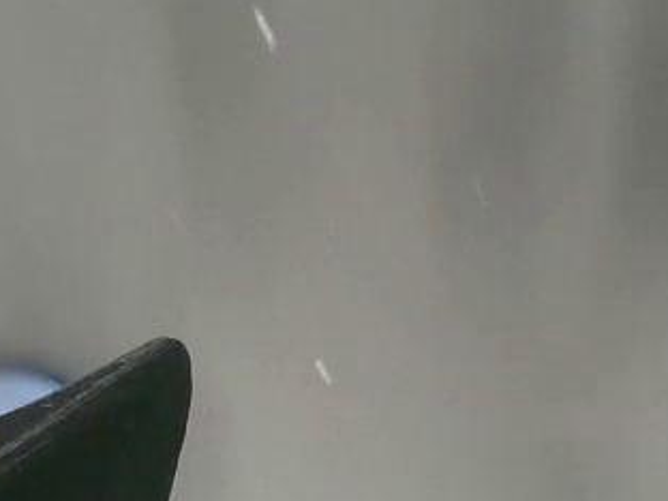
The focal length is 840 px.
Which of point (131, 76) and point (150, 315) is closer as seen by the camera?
point (131, 76)

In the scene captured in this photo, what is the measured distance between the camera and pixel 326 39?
9.62 inches

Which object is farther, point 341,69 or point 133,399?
point 341,69

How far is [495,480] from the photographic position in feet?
0.847

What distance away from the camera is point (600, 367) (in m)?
0.235

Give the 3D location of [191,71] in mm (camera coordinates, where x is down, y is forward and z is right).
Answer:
(-55, 265, -43)

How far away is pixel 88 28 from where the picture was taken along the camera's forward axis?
27.7 cm

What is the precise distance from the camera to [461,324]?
0.249 m

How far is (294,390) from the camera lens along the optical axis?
0.280m

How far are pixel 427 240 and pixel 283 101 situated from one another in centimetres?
6.0

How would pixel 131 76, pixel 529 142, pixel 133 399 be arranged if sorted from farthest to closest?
pixel 131 76 → pixel 529 142 → pixel 133 399

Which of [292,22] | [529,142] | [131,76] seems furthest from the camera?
[131,76]

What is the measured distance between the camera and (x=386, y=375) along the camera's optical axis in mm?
264

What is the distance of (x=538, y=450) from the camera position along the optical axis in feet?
0.819

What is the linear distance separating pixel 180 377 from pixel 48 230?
0.171 meters

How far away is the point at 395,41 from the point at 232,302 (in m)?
0.101

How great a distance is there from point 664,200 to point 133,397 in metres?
0.150

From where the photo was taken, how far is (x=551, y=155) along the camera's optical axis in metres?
0.225

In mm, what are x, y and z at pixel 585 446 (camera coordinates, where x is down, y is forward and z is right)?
(59, 243, 75)

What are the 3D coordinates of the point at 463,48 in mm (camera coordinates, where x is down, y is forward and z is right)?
(-56, 228, 36)

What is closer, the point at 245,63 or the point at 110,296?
the point at 245,63

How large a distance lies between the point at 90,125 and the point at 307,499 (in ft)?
0.470

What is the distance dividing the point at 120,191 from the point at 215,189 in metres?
0.035
